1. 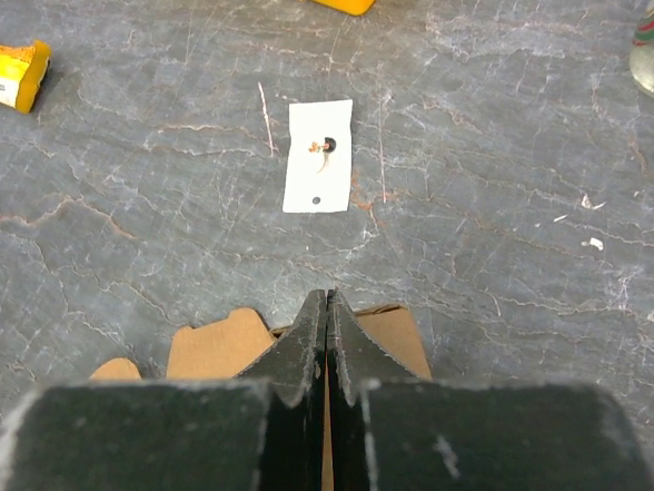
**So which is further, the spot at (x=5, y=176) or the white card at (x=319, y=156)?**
the spot at (x=5, y=176)

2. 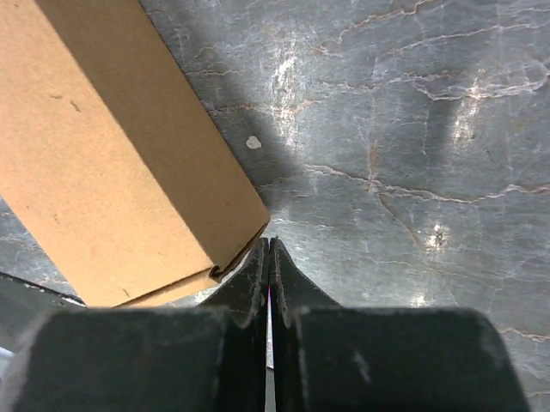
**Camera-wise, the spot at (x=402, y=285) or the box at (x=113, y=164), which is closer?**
the box at (x=113, y=164)

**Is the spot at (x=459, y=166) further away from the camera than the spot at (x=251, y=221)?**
no

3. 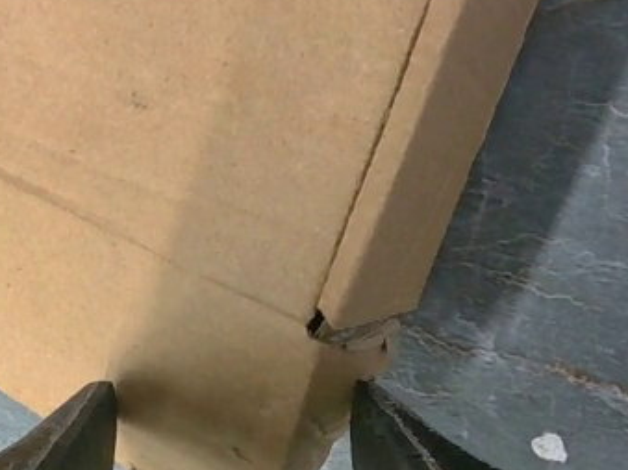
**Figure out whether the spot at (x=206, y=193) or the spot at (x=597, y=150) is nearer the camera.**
the spot at (x=206, y=193)

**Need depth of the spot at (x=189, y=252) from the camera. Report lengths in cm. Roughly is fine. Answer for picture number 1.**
30cm

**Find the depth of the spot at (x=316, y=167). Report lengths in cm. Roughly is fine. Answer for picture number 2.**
15cm

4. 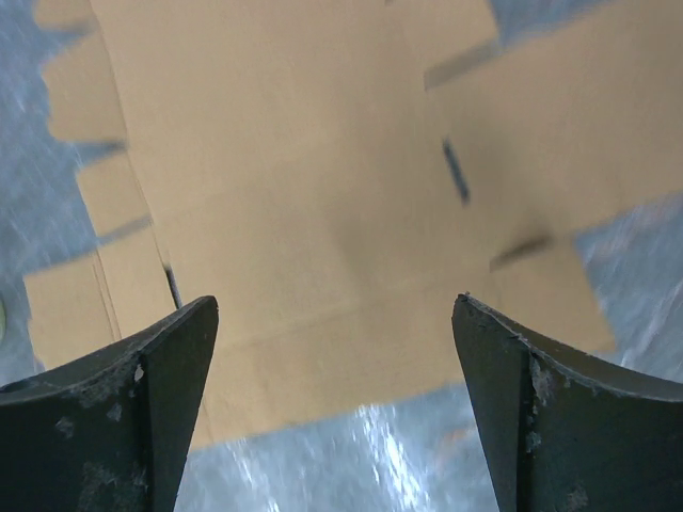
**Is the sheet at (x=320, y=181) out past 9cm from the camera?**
yes

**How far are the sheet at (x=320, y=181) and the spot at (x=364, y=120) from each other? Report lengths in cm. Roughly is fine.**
4cm

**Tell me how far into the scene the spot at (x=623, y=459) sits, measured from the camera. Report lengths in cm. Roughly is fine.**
6cm

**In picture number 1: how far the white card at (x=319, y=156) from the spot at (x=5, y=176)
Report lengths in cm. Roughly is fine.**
28cm

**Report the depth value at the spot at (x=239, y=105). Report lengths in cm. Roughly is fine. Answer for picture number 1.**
33cm

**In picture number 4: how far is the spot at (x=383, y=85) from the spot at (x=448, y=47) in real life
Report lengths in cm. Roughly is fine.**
3cm

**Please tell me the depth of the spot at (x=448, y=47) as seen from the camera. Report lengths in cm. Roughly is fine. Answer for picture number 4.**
20cm

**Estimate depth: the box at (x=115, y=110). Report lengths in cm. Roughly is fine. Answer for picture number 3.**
14cm

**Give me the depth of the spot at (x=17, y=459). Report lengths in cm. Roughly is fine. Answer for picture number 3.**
10cm

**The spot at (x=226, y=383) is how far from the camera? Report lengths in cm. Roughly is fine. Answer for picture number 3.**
13cm

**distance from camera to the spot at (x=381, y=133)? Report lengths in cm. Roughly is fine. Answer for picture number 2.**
13cm

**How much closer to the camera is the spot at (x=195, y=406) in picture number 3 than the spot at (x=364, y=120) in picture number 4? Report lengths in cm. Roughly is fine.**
7cm

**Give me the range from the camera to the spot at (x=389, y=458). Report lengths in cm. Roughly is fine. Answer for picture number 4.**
21cm

